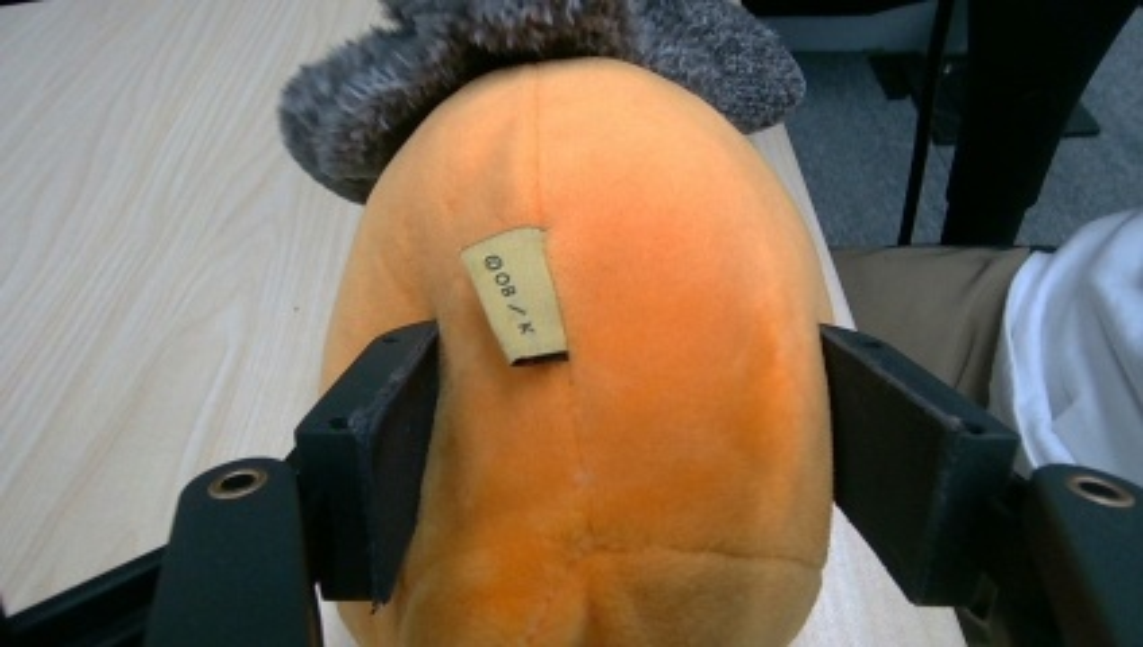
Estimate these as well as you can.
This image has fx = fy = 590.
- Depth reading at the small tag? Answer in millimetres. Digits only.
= 79
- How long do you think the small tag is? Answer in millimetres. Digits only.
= 18
